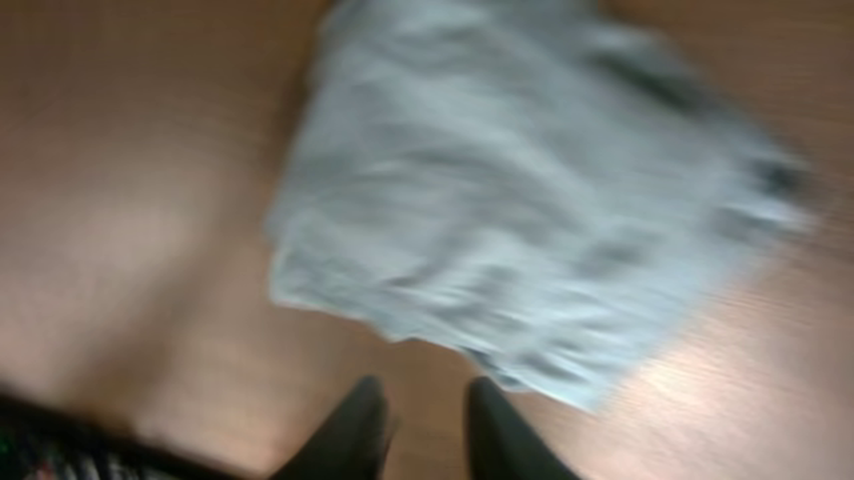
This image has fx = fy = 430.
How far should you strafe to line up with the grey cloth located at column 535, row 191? 6.0 cm right
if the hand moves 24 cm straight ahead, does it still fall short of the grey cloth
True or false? false
